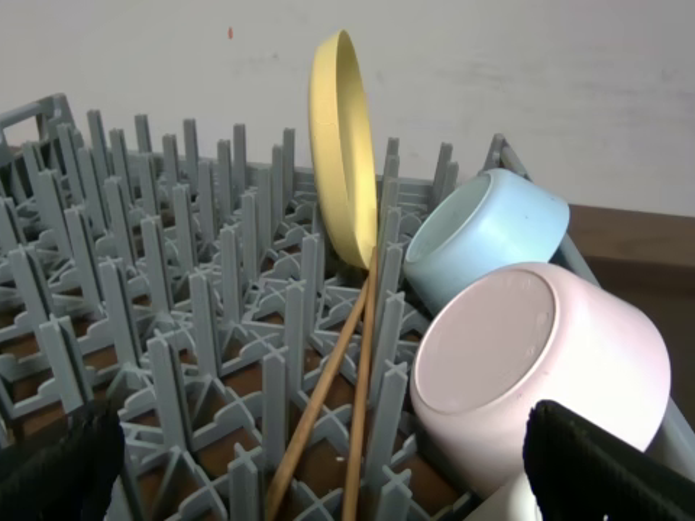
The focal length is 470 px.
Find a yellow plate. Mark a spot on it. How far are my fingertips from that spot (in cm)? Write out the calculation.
Where the fingertips would meet: at (313, 427), depth ≈ 9.5 cm
Yellow plate: at (338, 180), depth ≈ 29.9 cm
Forward = object depth - fingertip depth = 29.9 - 9.5 = 20.4 cm
Right of the fingertips ≈ 1.4 cm
Down from the fingertips ≈ -8.5 cm
Distance = √(forward² + right² + down²) = √(20.4² + 1.4² + (-8.5)²) = 22.1 cm
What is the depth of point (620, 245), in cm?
50.5
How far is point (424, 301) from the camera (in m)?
0.323
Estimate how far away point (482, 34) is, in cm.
50.5
